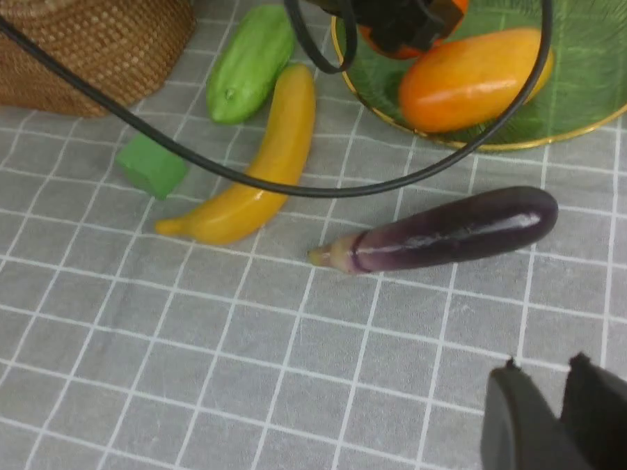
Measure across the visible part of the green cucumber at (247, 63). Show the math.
Actual span ≈ 4.7 cm
Opposite edges: (224, 50), (276, 79)
Span in the image = √((276 - 224)² + (79 - 50)²) = 60 px
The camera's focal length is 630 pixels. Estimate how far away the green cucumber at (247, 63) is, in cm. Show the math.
Distance from the camera = focal length · actual span / span in the image = 630 · 4.7 / 60 = 49.4 cm
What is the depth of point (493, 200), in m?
0.415
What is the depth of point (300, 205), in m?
0.484
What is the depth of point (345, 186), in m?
0.487
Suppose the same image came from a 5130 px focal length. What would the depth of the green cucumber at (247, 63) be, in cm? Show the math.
Distance from the camera = focal length · actual span / span in the image = 5130 · 4.7 / 60 = 401.9 cm
